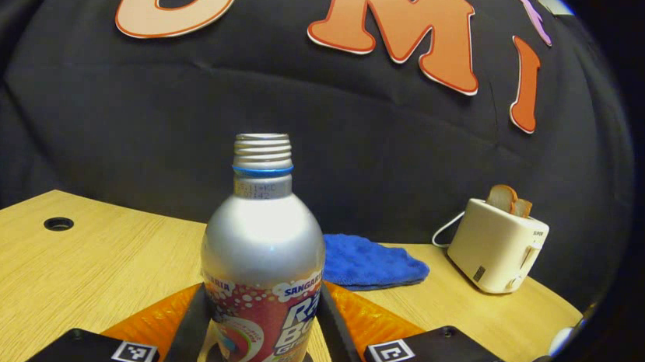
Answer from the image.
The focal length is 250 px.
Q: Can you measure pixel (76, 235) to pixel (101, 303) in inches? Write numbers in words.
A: Seven inches.
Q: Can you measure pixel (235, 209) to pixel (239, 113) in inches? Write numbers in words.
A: Twelve inches.
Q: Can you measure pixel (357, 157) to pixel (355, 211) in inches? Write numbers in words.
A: Five inches.
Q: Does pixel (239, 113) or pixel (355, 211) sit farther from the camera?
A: Pixel (355, 211).
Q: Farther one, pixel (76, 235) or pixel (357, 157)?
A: Pixel (357, 157).
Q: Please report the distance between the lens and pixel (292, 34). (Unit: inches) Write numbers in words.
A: Thirteen inches.
